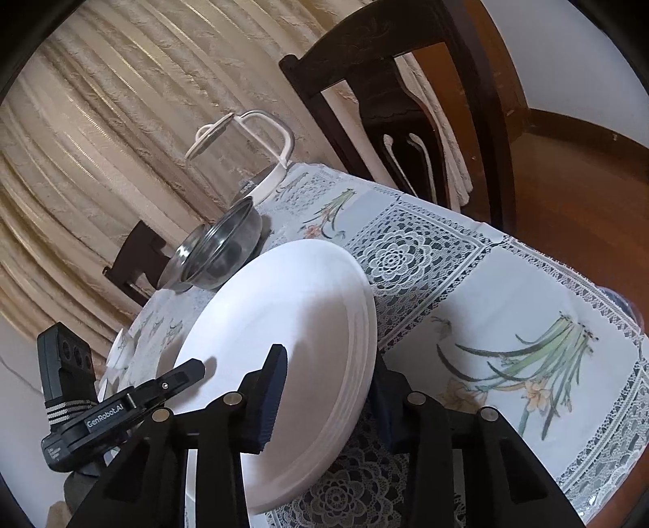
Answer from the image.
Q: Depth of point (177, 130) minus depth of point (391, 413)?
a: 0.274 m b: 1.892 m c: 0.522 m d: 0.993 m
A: c
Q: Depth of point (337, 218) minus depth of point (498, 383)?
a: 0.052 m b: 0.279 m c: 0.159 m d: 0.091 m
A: c
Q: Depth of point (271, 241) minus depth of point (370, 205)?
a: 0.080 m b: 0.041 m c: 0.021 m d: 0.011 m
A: a
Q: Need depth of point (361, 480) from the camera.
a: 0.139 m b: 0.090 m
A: b
